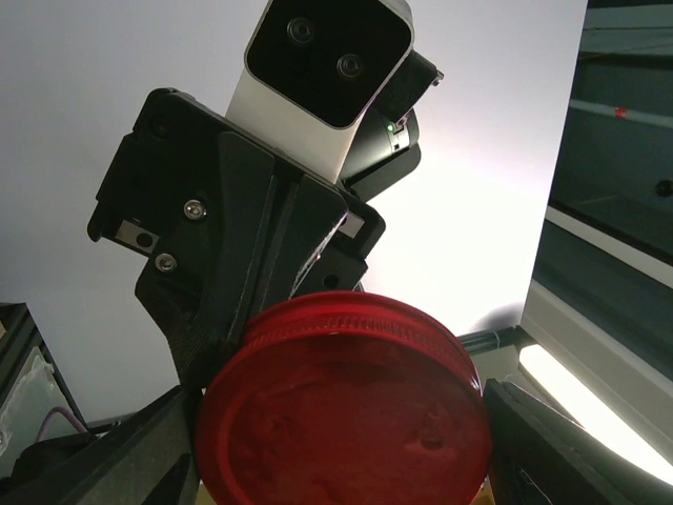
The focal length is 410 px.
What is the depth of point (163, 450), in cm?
7.3
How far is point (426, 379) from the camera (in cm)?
7.8
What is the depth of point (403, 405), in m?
0.08
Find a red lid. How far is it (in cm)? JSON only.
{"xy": [347, 399], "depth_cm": 7.9}
